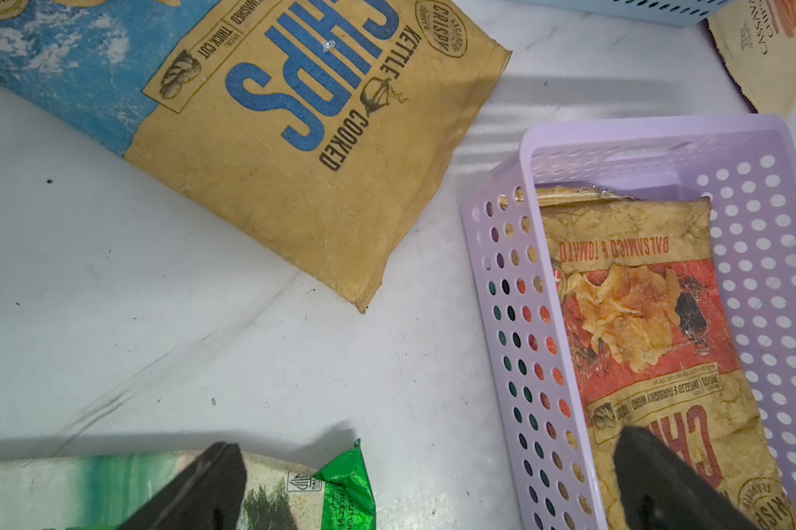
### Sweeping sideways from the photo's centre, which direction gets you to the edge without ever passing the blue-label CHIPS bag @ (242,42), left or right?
right

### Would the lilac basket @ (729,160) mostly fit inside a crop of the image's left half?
no

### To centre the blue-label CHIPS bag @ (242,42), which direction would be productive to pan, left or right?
left

